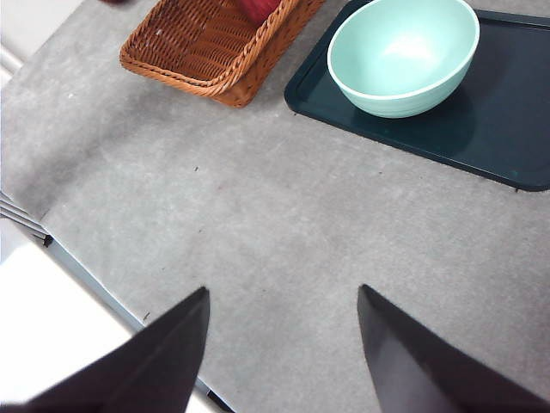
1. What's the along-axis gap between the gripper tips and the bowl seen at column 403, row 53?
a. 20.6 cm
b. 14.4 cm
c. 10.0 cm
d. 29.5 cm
d
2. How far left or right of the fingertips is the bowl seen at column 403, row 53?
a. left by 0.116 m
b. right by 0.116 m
b
